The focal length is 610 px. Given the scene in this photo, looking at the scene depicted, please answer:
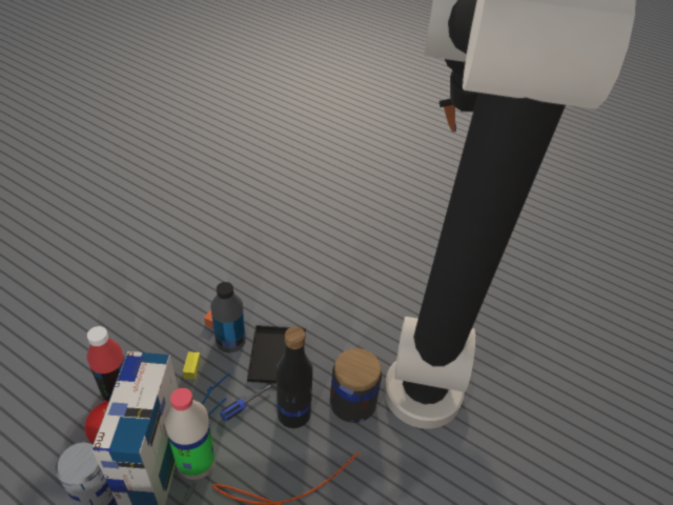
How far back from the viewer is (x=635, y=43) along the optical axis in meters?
2.225

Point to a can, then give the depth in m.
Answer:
(83, 476), 0.866 m

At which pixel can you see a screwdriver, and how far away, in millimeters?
[238, 406], 1071 millimeters

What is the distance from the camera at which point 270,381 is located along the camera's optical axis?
1.126 metres

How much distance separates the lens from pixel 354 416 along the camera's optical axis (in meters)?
1.061

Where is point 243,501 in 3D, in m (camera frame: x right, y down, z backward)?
(-0.148, 0.396, -0.972)

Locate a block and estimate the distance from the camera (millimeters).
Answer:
(191, 365), 1124 millimeters

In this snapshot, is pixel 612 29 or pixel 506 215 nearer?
pixel 612 29

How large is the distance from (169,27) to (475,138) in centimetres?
178.3

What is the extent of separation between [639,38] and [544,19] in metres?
2.099

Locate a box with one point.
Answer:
(138,431)

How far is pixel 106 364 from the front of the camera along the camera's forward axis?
0.994m

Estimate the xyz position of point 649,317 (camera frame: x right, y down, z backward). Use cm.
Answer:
(66.5, 13.7, -129.7)

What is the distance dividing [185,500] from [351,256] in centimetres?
62.6

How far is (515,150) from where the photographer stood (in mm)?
598

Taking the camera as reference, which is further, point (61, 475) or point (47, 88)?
point (47, 88)

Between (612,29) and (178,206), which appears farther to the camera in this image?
(178,206)

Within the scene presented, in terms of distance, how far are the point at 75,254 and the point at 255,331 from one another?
0.459 meters

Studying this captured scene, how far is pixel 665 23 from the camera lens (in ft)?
7.754

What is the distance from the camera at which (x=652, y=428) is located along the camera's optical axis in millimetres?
1108

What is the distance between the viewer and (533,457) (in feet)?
3.465
